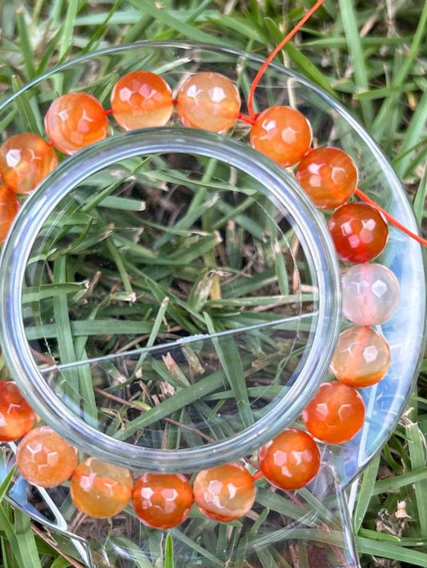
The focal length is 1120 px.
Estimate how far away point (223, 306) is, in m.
0.196
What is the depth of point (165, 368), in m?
0.193
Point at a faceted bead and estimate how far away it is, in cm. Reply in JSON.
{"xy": [208, 102], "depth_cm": 18.1}
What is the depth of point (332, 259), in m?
0.179
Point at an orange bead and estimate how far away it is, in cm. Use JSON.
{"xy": [75, 122], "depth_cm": 18.0}
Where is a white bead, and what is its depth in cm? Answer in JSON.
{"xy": [369, 294], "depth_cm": 18.2}
